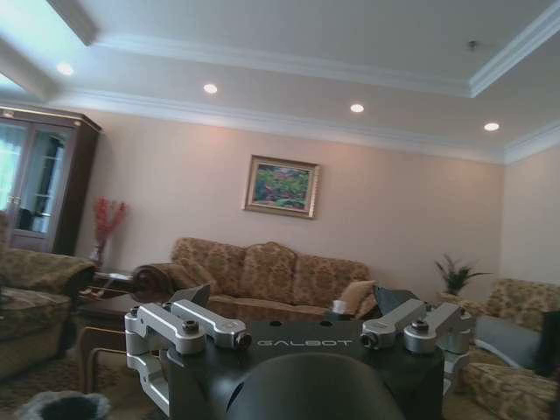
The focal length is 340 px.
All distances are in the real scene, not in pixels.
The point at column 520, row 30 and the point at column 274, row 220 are 2.64 metres apart.
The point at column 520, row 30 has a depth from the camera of 2.32 metres.
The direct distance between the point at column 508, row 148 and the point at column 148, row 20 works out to 3.98 metres.
